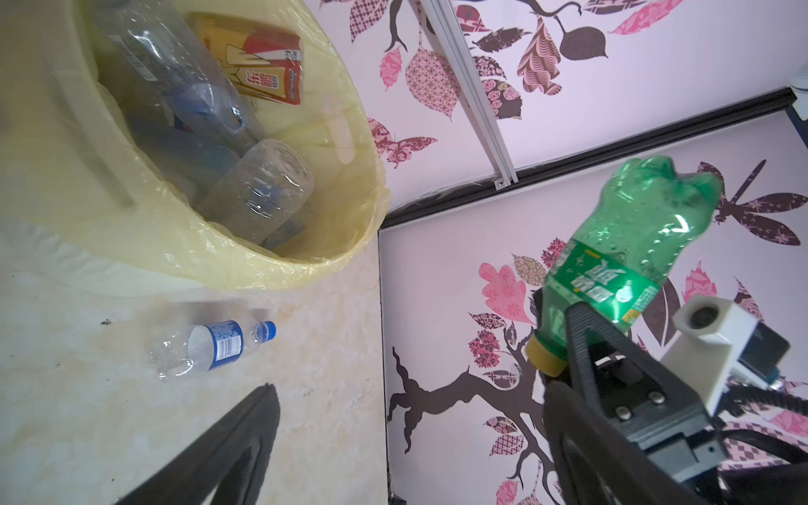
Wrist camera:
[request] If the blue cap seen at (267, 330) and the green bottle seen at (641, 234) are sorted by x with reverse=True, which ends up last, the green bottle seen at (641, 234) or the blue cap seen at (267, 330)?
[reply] the blue cap
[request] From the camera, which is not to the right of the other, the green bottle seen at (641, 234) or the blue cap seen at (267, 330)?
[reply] the blue cap
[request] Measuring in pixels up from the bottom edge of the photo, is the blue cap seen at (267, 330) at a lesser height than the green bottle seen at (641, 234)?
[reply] yes
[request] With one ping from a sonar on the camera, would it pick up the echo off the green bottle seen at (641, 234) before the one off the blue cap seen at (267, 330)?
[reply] yes
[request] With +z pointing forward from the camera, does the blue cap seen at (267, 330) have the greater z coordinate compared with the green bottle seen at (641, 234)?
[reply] yes
